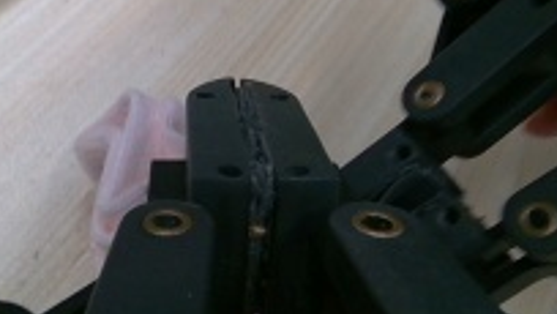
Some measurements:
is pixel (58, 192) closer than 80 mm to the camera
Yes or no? no
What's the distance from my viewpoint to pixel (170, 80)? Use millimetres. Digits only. 162
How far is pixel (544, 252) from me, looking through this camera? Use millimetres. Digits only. 88
